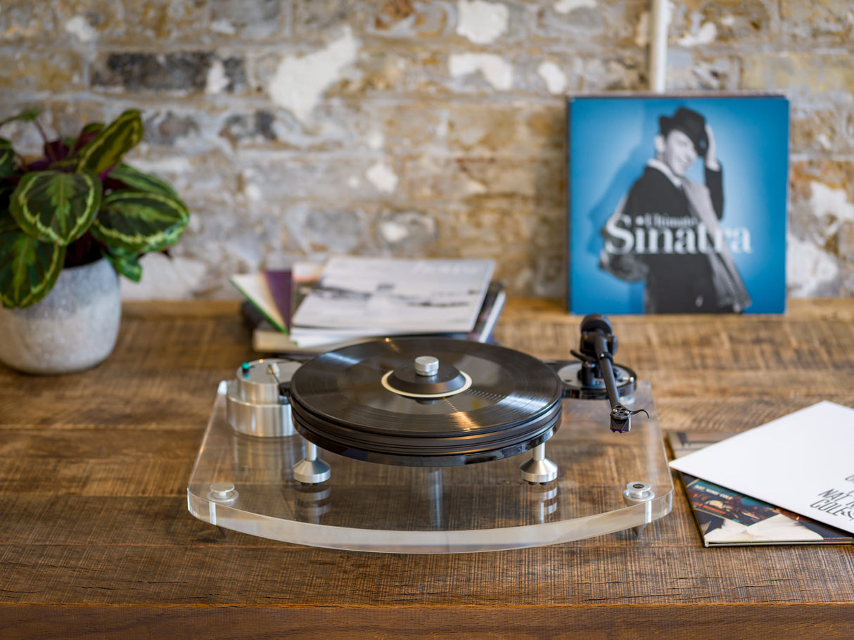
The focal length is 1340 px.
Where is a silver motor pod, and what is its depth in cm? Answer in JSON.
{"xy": [260, 399], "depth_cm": 151.1}
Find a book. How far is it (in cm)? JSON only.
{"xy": [338, 340], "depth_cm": 179.4}
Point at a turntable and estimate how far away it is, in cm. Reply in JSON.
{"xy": [433, 447], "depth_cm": 133.8}
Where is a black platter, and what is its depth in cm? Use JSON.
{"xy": [425, 404], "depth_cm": 140.2}
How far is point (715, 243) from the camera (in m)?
2.015
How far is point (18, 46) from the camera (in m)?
2.019
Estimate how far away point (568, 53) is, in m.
2.018
